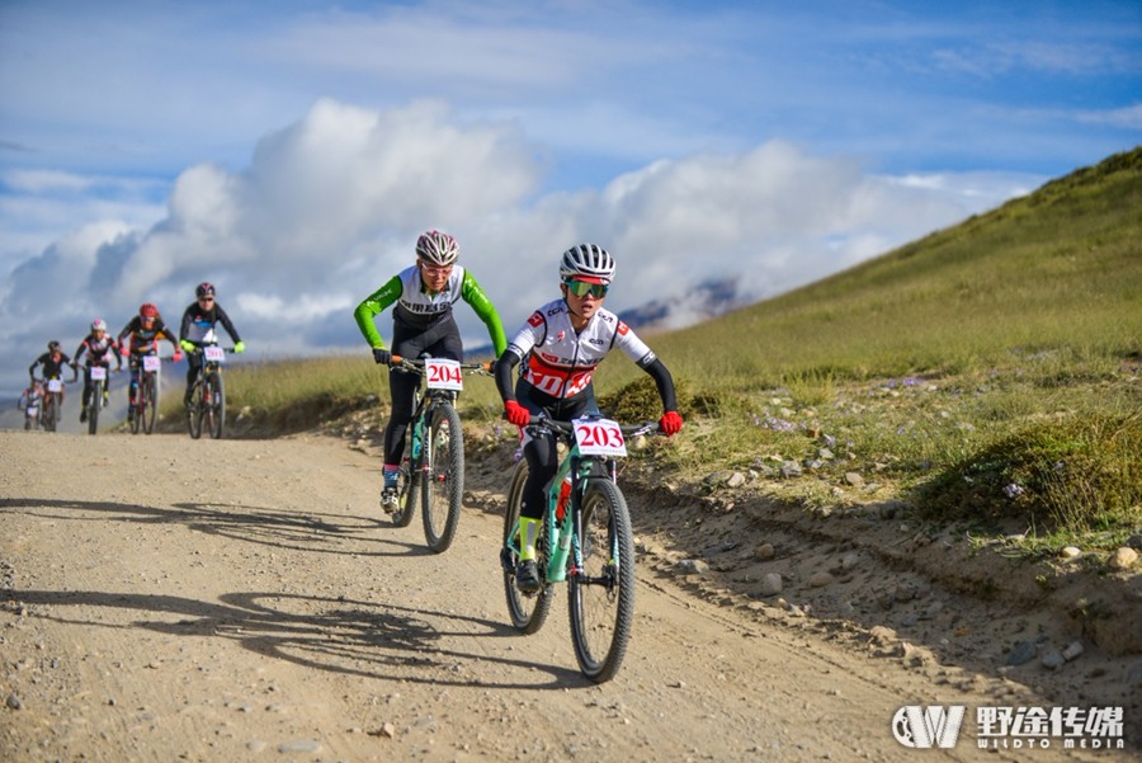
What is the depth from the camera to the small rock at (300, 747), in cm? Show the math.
Edges: (278, 746), (321, 747)
Actual size across the view ≈ 20.5 cm
Size in pixels = √((321 - 278)² + (747 - 746)²) = 43 px
Focal length ≈ 1110 px
Depth = focal length · actual size / size in pixels = 1110 · 20.5 / 43 = 529.2 cm
